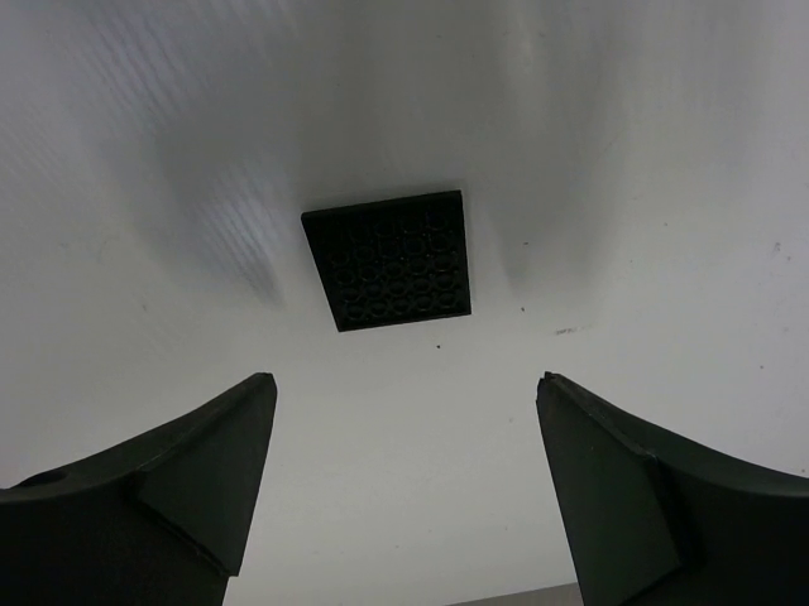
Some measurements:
Q: Is 90 mm more than the distance from the fingertips to the black plate at pixel (387, 259)? (yes/no)
A: Yes.
